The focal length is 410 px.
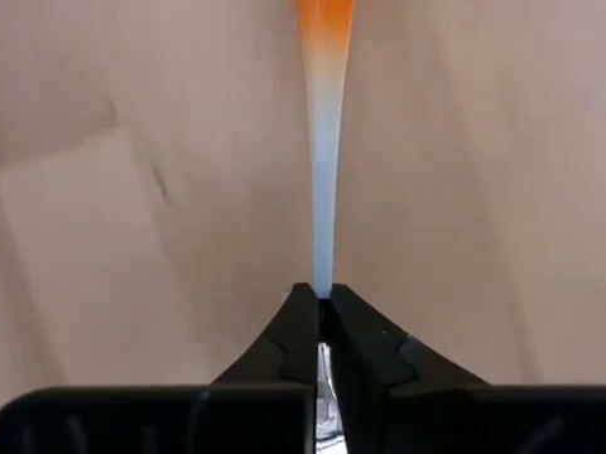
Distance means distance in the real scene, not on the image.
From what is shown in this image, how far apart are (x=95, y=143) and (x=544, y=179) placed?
0.128 meters

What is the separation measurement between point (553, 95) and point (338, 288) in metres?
0.082

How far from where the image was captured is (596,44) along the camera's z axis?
0.382 ft

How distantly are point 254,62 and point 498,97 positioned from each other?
69mm

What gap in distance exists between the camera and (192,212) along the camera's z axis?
116 millimetres

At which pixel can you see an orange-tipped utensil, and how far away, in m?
(322, 150), 0.116 m

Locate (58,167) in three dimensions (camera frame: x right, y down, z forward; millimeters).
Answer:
(-70, -17, 114)

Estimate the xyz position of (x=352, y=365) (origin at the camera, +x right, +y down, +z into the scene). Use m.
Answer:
(0.010, 0.027, 0.080)

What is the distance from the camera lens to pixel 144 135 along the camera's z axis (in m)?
0.114

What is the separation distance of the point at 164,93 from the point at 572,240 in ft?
0.405

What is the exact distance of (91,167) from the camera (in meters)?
0.114

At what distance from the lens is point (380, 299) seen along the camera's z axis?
119mm

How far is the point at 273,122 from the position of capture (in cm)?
11.5

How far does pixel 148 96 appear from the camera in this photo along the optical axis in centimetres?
11.3

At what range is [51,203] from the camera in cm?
11.4
